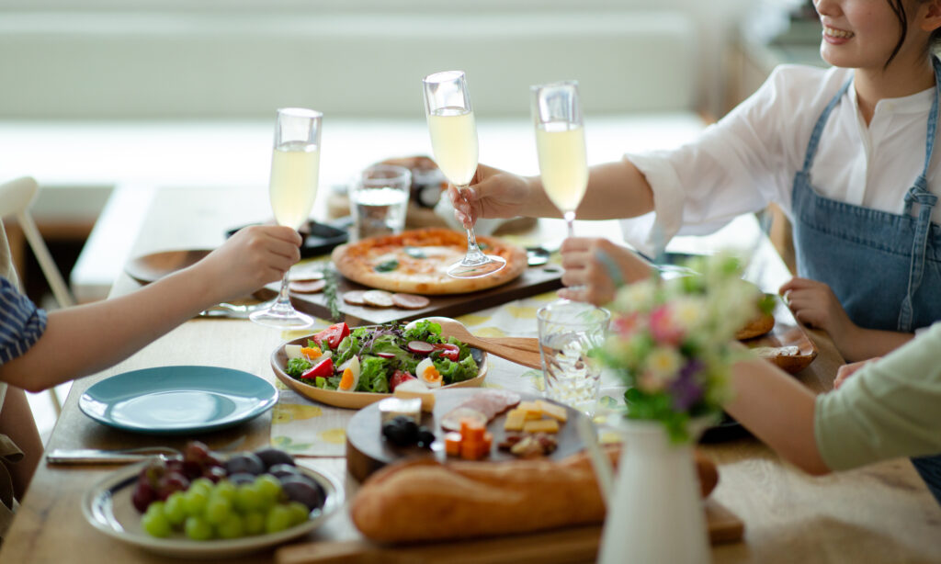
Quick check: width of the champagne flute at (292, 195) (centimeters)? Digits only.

5.6

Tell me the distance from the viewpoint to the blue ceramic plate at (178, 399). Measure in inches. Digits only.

64.3

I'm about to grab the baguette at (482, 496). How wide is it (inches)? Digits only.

2.5

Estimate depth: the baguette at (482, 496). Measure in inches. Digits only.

52.8

